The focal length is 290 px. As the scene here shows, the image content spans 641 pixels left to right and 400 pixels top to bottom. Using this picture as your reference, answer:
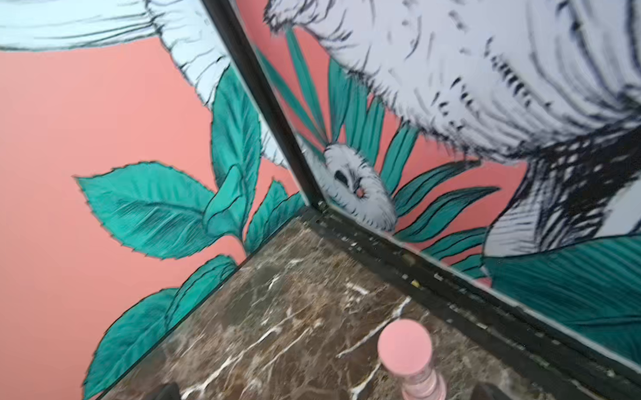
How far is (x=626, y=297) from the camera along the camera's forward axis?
239mm

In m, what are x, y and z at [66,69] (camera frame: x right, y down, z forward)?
(-0.320, -0.152, 0.389)

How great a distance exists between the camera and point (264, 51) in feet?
1.529

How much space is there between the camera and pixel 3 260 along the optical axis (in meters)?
0.392

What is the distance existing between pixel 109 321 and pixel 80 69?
0.365 m

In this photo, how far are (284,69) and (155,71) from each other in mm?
185

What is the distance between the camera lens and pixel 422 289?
37.5cm

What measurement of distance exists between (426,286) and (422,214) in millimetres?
93

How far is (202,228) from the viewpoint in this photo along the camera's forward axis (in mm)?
538

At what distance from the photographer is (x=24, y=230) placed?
0.398 metres

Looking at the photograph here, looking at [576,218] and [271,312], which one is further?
[271,312]

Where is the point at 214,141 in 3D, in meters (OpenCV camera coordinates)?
(-0.182, -0.091, 0.514)

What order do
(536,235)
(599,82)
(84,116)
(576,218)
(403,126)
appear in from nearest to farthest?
(599,82) → (576,218) → (536,235) → (403,126) → (84,116)

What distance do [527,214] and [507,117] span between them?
3.63 inches

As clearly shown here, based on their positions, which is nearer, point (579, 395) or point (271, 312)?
point (579, 395)

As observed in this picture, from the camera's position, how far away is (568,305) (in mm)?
293

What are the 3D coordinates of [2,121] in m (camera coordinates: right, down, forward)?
(-0.384, -0.088, 0.366)

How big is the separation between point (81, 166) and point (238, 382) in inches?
14.12

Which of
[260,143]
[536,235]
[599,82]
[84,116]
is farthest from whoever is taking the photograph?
[260,143]

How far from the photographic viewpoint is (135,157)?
1.482ft

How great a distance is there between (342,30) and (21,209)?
0.464 meters

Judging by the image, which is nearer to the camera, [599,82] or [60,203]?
[599,82]

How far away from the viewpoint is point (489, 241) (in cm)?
33.0
